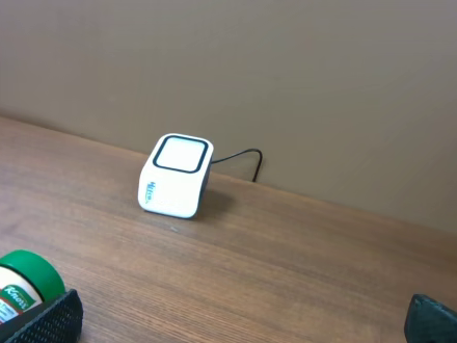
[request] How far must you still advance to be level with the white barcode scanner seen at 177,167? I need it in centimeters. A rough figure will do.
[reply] approximately 39 cm
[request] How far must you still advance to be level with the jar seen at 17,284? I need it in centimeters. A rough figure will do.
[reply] approximately 13 cm
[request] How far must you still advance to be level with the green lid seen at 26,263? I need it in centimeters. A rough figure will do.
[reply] approximately 15 cm
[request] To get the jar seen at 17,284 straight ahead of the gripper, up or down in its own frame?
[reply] down
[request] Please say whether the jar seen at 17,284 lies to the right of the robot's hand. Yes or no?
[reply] no
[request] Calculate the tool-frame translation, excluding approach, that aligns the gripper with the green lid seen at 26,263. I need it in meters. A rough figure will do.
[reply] left: 0.18 m, down: 0.10 m
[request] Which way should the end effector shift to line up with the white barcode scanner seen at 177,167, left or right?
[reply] left
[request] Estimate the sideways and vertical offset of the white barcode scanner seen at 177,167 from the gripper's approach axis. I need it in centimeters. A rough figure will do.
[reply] left: 10 cm, down: 11 cm
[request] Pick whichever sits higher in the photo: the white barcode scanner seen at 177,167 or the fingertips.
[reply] the white barcode scanner seen at 177,167
